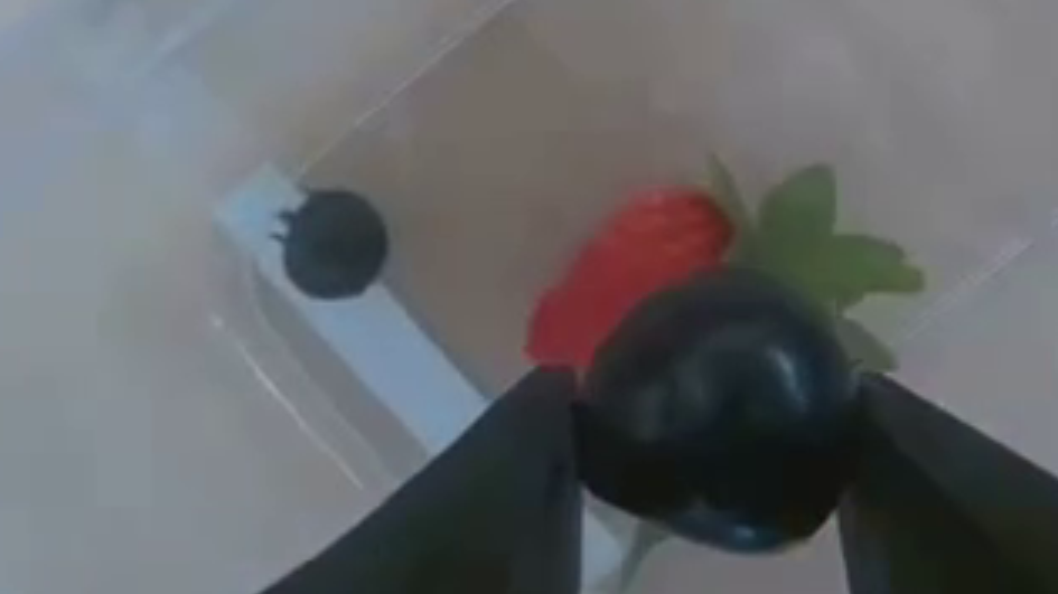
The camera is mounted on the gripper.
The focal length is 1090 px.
Prompt: Looking at the dark round berry near (x=334, y=239), how wide is it (centimeters)?
Response: 1.5 centimetres

Prompt: How far from the red strawberry near (x=663, y=236) is the dark round berry near (x=334, y=239) (centimeters)?
Response: 4.8 centimetres

Prompt: Could you estimate how far the red strawberry near (x=663, y=236) is from the camera (centimeters)?
Response: 15.5 centimetres

